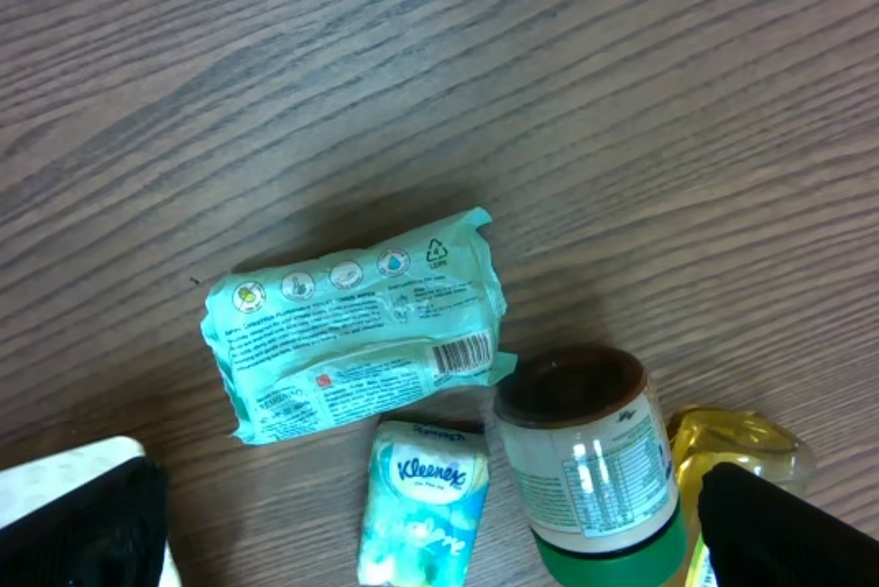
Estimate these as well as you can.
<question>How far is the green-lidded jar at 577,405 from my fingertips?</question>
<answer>12.0 centimetres.</answer>
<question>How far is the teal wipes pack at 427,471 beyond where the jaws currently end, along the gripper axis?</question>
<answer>10.7 centimetres.</answer>
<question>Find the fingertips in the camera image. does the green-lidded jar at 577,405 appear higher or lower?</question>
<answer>Higher.</answer>
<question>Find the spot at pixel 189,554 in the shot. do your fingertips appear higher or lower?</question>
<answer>Higher.</answer>
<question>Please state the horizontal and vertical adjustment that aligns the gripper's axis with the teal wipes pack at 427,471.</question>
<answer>0.9 centimetres left, 9.5 centimetres down.</answer>
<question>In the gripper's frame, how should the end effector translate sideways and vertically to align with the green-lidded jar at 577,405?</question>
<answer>4.9 centimetres right, 5.2 centimetres down.</answer>
